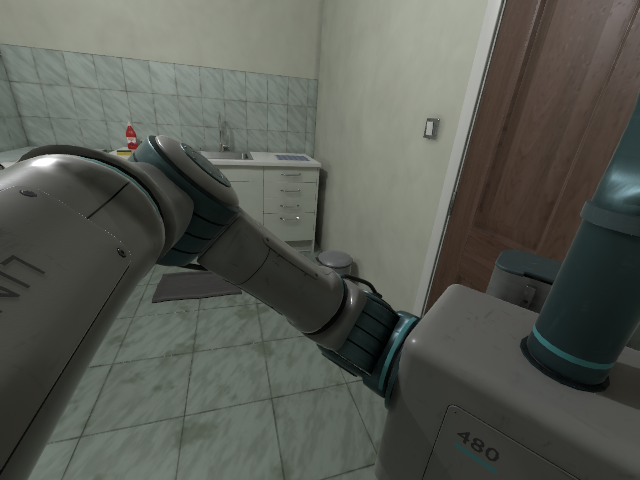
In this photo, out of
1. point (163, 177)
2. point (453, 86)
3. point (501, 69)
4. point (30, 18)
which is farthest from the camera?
point (30, 18)

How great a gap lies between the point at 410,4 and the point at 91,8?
2.428 meters

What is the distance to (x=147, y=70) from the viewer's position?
2.487 metres

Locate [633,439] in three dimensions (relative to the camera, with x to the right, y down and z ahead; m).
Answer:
(0.228, 0.145, 0.212)

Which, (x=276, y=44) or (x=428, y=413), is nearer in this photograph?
(x=428, y=413)

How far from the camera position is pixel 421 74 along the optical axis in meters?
1.379

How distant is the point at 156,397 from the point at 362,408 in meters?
1.005

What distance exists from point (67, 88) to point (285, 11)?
194.1 centimetres

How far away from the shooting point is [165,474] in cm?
112.6

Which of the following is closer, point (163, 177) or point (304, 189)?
point (163, 177)

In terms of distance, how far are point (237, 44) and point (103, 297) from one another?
312.8 centimetres

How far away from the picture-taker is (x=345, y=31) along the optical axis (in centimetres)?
220.6

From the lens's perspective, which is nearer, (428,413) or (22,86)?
(428,413)

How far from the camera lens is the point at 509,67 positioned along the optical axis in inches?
32.99

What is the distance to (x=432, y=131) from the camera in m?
1.302

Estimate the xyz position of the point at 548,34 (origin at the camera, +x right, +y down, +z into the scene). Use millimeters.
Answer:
(577, -519, 737)

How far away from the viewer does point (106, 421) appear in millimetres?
1293

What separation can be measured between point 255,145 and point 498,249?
259.3 cm

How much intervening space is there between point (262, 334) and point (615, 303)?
183.1 centimetres

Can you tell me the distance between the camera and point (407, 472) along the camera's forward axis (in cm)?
34.1

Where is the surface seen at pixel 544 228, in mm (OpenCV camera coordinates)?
(598, -31, 777)

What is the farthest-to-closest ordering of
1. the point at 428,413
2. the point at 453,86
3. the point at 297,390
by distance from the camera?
1. the point at 297,390
2. the point at 453,86
3. the point at 428,413

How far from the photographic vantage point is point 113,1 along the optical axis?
2.263m
